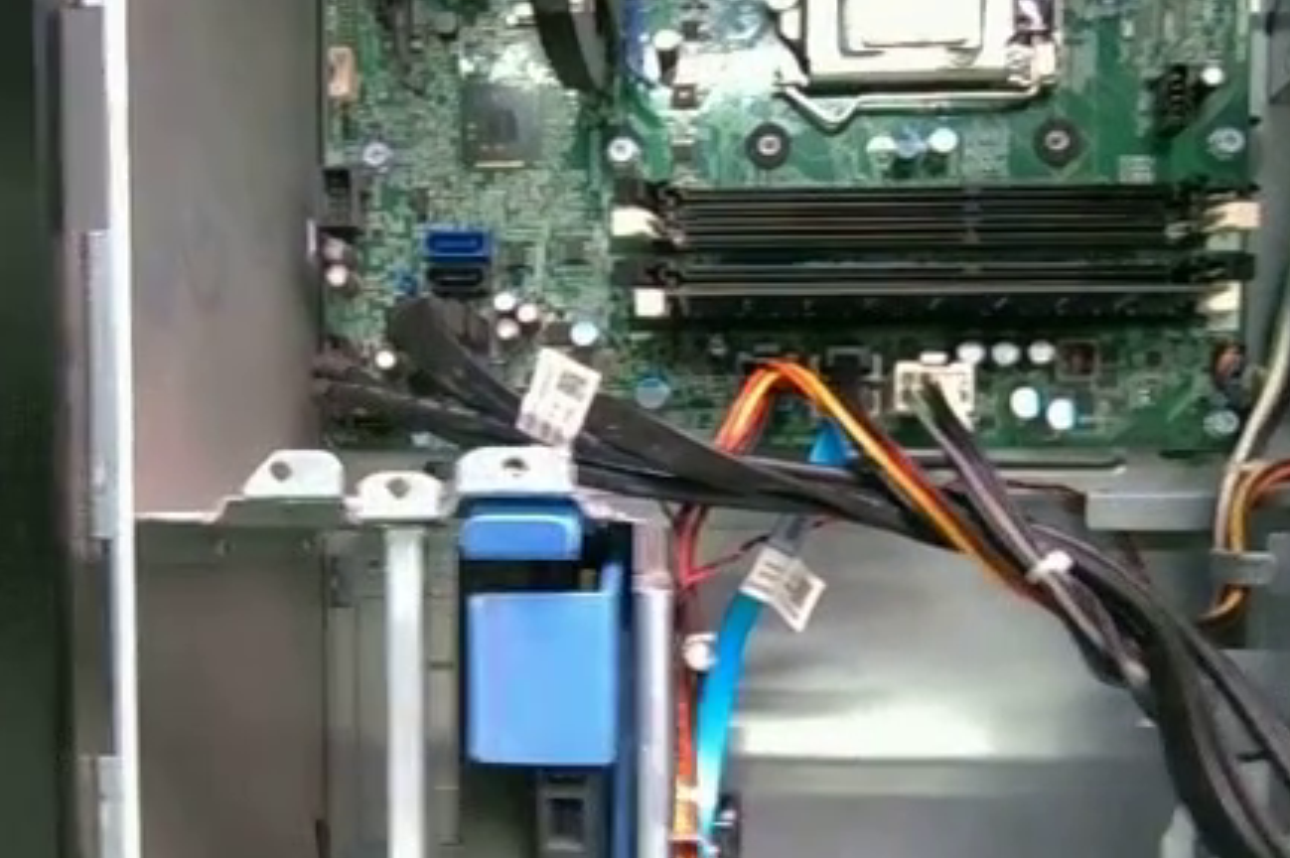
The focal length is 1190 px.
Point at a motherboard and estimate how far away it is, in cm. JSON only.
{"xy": [898, 129], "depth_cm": 30.7}
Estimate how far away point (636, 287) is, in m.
0.298
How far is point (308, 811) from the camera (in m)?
0.316
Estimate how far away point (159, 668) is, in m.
0.232
